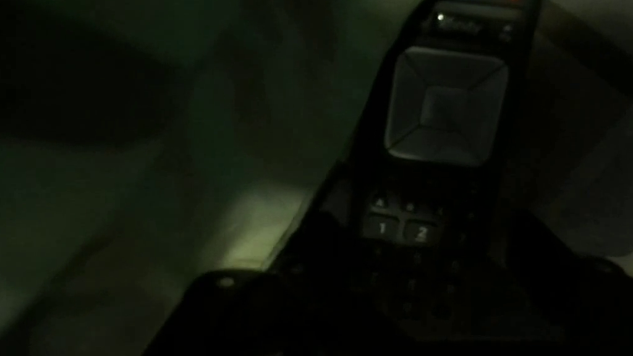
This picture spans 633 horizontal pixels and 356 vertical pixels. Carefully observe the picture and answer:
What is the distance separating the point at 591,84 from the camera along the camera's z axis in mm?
136

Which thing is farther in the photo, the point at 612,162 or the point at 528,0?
the point at 612,162

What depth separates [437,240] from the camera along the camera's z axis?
14.7 cm

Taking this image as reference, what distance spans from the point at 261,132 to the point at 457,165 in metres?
0.064

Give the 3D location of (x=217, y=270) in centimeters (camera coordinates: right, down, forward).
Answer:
(-2.5, 2.4, 11.9)

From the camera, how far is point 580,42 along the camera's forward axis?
0.130 metres

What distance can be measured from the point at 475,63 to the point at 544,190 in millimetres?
58

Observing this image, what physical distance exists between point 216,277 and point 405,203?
0.064 metres

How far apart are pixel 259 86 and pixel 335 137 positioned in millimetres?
23

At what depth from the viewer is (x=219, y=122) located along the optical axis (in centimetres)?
10.8

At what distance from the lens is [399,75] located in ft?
0.419

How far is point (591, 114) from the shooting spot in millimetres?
141

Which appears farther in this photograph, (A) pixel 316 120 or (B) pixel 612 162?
(B) pixel 612 162

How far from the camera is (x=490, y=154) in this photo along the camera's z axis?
136mm

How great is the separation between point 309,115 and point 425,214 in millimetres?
57

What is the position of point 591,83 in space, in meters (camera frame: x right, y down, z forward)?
(0.084, -0.029, 0.136)

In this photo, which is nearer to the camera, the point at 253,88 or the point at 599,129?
the point at 253,88

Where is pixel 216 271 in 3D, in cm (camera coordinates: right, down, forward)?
(-2.6, 2.4, 11.8)

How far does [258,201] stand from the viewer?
0.383 feet

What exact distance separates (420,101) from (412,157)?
0.018 m

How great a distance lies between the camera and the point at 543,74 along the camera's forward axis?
13.4 centimetres
